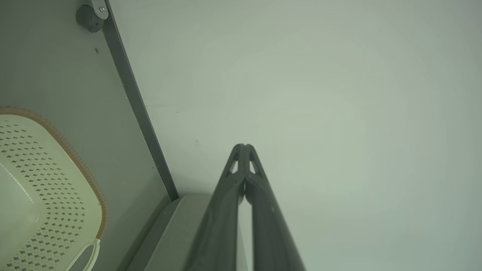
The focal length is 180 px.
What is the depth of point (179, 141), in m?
0.71
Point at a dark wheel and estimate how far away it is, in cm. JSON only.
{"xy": [87, 19], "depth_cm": 45.2}
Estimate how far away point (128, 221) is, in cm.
62.0
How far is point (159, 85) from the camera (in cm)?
60.5
